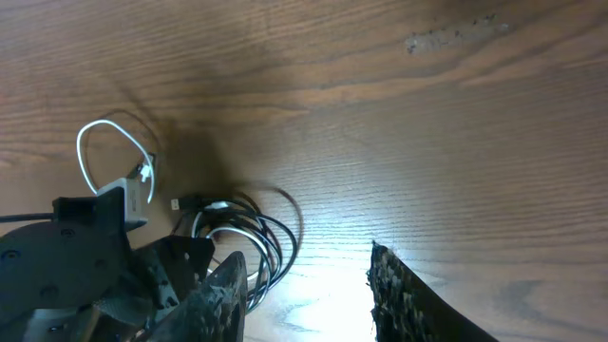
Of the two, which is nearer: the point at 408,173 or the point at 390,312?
the point at 390,312

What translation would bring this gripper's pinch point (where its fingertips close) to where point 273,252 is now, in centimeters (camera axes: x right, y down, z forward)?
(-3.1, 5.7, 24.9)

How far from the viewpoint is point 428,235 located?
295 millimetres

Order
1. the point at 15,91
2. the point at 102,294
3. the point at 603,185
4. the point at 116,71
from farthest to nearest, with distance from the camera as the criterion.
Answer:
the point at 15,91 → the point at 116,71 → the point at 603,185 → the point at 102,294

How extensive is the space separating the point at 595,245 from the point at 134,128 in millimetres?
480

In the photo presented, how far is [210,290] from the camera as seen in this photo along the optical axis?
0.226 ft

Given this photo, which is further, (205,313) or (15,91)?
(15,91)

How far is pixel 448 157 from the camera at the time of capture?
281mm

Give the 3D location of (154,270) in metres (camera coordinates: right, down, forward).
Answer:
(-0.116, 0.080, 0.243)

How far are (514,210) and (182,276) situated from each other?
0.29 meters

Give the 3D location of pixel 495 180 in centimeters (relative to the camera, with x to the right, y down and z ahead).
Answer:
(17.3, 1.0, 27.3)

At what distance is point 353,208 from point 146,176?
9.92 inches

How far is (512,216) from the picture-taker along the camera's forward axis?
10.75 inches

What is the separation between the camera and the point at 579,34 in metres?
0.24

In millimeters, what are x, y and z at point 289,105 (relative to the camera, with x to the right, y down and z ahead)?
(-12, -65, 316)

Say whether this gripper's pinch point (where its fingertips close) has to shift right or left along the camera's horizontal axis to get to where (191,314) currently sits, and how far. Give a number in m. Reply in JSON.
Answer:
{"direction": "left", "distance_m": 0.021}

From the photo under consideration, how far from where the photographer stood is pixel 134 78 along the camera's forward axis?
1.195 ft

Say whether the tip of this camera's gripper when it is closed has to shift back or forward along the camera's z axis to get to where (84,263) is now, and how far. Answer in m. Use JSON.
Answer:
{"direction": "forward", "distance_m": 0.073}

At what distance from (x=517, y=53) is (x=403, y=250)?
20.0cm

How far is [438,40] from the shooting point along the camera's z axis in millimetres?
271

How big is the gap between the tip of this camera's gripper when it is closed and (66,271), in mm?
140

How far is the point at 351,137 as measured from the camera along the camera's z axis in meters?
0.30

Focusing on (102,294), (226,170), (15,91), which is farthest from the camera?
(15,91)

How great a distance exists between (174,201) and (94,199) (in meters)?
0.11

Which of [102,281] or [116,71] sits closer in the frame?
[102,281]

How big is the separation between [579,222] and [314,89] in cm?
26.0

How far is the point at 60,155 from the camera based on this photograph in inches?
16.29
